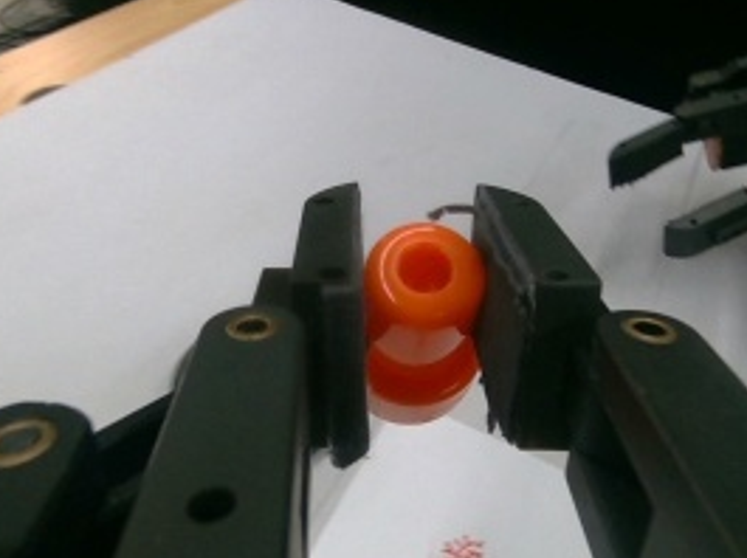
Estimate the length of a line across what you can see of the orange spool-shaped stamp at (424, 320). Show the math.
Actual size: about 3.6 cm
Opposite edges: (424, 224), (424, 421)
Apparent size = 421 - 224 = 197 px
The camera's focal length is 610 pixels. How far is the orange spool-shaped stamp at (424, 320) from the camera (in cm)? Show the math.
Distance = focal length * actual size / apparent size = 610 * 3.6 / 197 = 11.1 cm
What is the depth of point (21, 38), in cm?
167.2
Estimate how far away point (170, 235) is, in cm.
31.7
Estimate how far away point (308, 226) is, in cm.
9.7
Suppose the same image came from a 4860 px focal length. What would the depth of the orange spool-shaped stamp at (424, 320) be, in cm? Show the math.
Distance = focal length * actual size / apparent size = 4860 * 3.6 / 197 = 88.8 cm
